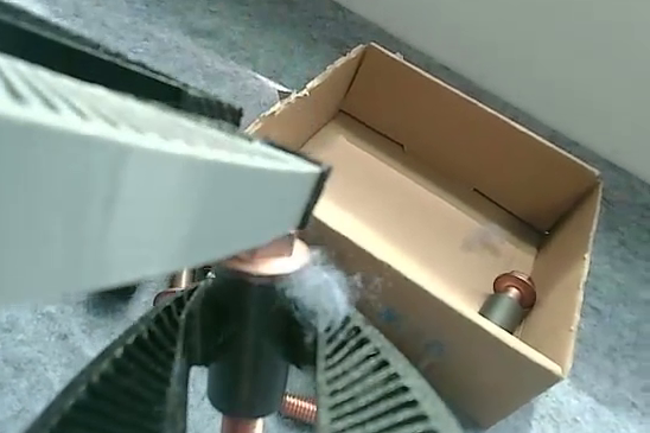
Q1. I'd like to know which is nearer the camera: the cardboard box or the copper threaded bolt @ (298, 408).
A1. copper threaded bolt

